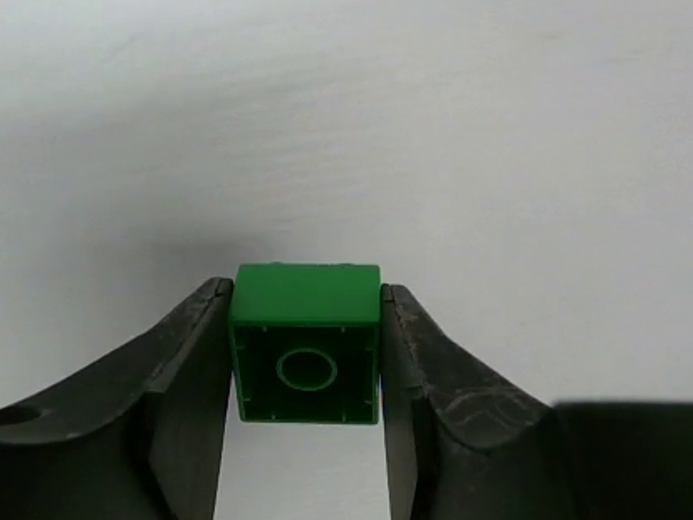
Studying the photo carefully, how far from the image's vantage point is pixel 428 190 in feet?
0.806

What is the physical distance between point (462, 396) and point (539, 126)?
18.8 cm

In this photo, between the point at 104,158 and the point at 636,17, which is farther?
the point at 636,17

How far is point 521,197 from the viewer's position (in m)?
0.258

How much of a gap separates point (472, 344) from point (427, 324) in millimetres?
169

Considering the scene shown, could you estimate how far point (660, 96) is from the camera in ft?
0.848

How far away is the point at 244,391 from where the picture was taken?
5.74 inches

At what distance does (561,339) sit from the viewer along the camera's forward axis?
0.291 m

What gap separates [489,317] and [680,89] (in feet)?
0.390

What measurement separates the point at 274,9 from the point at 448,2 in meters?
0.061

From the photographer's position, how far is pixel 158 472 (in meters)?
0.081

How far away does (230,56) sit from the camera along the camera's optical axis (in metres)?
0.208

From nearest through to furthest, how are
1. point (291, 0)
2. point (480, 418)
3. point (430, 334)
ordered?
point (480, 418) < point (430, 334) < point (291, 0)

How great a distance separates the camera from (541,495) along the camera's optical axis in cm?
4.3

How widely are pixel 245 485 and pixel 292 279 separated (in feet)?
0.526

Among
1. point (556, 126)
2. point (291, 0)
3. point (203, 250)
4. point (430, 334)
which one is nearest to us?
point (430, 334)

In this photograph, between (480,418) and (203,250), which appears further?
(203,250)

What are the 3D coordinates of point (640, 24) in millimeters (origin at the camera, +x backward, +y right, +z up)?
(-244, 111, 89)

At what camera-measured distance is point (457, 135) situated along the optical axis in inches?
9.47

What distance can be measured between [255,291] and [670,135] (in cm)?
20.6

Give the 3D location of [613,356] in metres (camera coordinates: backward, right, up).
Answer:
(-0.303, 0.121, -0.043)

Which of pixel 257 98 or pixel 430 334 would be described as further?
pixel 257 98

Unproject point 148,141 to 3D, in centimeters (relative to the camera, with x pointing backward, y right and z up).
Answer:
(-21.1, -6.4, 3.8)
